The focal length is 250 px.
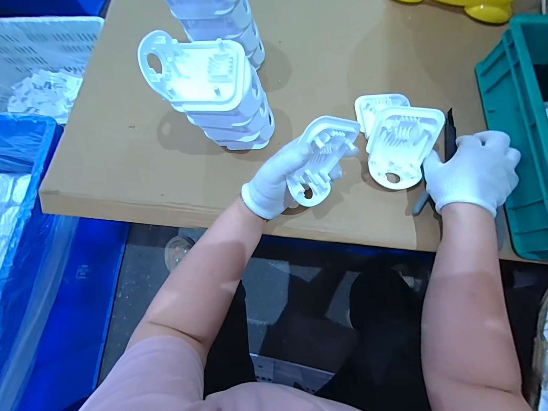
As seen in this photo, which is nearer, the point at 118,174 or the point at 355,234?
the point at 355,234

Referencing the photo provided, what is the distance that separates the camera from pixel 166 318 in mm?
298

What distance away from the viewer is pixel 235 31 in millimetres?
351

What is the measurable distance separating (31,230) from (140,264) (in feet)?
1.214

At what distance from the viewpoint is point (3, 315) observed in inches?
18.47

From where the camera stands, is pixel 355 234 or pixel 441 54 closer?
pixel 355 234

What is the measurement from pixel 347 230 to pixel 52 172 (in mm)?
449

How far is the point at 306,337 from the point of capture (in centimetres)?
79.0

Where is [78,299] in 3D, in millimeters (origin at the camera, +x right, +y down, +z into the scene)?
(-536, 259, 675)

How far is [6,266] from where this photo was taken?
487 mm

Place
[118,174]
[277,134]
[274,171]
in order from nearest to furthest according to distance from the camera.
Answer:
[274,171]
[277,134]
[118,174]

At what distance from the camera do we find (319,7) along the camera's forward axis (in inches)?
17.92

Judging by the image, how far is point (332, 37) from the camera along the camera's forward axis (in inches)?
17.52

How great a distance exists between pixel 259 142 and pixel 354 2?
0.326m

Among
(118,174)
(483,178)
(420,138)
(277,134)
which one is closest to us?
(483,178)

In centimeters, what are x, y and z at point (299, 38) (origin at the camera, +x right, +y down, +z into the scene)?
(4.7, -30.3, 44.7)

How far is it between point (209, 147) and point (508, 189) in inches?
15.96

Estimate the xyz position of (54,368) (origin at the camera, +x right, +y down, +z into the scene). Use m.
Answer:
(-0.528, 0.393, 0.592)

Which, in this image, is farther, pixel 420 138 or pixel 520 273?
pixel 520 273

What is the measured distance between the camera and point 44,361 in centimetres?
55.9

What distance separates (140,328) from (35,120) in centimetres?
57.9

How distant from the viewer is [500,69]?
1.218 feet

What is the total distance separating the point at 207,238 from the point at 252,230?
6.1cm
